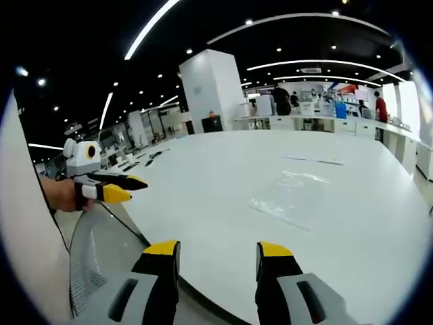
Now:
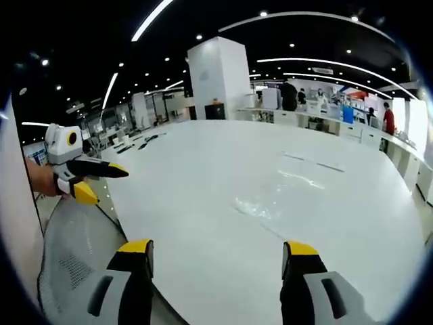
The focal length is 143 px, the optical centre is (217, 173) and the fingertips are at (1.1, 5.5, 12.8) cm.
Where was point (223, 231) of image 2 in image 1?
[246, 228]
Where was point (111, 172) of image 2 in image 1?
[130, 184]
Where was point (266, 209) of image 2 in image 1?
[279, 205]
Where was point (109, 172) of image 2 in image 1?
[128, 184]
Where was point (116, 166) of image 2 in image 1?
[134, 178]
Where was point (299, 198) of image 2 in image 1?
[306, 192]
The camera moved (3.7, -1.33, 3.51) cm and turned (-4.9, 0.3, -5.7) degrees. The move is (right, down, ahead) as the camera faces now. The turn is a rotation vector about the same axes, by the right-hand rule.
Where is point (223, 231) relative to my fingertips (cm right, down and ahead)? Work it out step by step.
Same point in image 1: (246, 228)
Lens distortion: small
Without the rotation = (246, 228) rotated by (4.9, -0.3, 5.7) degrees = (240, 217)
Disparity in x = 240 - 223 = 17 px
Pixels from centre = 240 - 217 = 23 px
Depth = (focal length * move right - pixels from centre * move ahead) / disparity = (143 * 3.7 - 23 * 3.51) / 17 = (529.1 - 80.73) / 17 = 448.37 / 17 = 26.4 cm
Right of the camera: about 1.3 cm
Down from the camera: about 11.4 cm
Offset = (right, down, depth) - fingertips = (1.3, 11.4, 26.4) - (1.1, 5.5, 12.8) = (0.2, 5.9, 13.6) cm
Would closing now pinch that exact spot? no
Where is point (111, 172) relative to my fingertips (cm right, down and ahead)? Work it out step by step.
Same point in image 1: (130, 184)
Lens distortion: too large to triangulate
Estimated depth: about 23.0 cm
Right of the camera: about -21.2 cm
Down from the camera: about -0.2 cm
Offset = (right, down, depth) - fingertips = (-21.2, -0.2, 23.0) - (1.1, 5.5, 12.8) = (-22.3, -5.7, 10.2) cm
Would closing now pinch that exact spot? no
